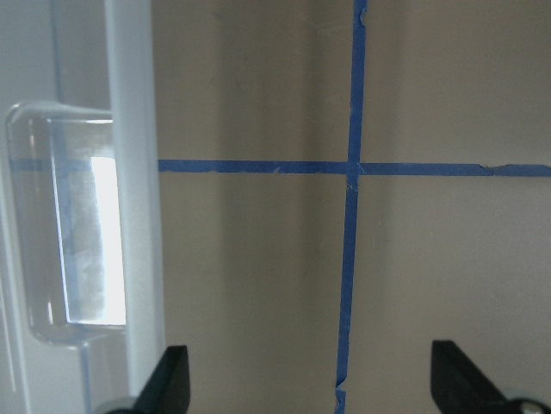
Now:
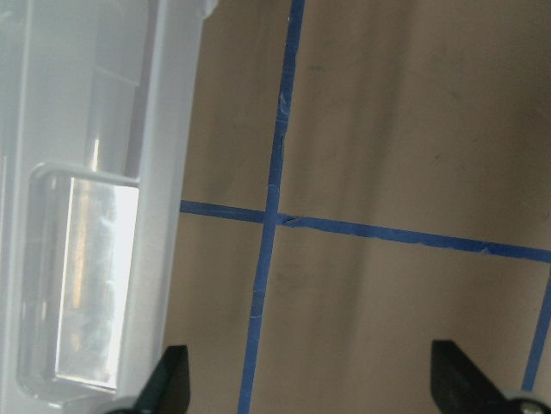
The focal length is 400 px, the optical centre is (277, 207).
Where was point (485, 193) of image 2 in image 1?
[267, 112]
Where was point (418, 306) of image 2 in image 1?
[224, 233]
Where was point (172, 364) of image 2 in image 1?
on the gripper
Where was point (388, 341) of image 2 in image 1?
[203, 272]
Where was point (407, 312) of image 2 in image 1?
[215, 241]
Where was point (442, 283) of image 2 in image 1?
[242, 208]
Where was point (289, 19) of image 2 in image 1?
out of view
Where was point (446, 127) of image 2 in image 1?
[213, 49]
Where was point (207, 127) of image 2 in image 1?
out of view
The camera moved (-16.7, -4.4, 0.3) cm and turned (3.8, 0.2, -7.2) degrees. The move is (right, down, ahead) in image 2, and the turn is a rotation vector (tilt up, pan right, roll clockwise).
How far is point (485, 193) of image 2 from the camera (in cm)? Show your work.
Same point in image 1: (267, 112)
Lens distortion: small
With the camera's turn undone = (267, 112) rotated by (-3.8, -0.2, 7.2) degrees = (276, 139)
Shift in x = 276 - 485 = -209 px
Pixels from centre = 276 - 277 = -1 px
Depth = (focal length · move right - pixels from centre · move ahead) / shift = (400 · (-16.7) - (-1) · 0.3) / (-209) = (-6680 - (-0.3)) / (-209) = -6679.7 / (-209) = 32.0 cm
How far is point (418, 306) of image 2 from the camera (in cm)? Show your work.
Same point in image 1: (224, 233)
Lens distortion: small
With the camera's turn undone = (224, 233) rotated by (-3.8, -0.2, 7.2) degrees = (218, 253)
Shift in x = 218 - 418 = -200 px
Pixels from centre = 218 - 277 = -59 px
Depth = (focal length · move right - pixels from centre · move ahead) / shift = (400 · (-16.7) - (-59) · 0.3) / (-200) = (-6680 - (-17.7)) / (-200) = -6662.3 / (-200) = 33.3 cm
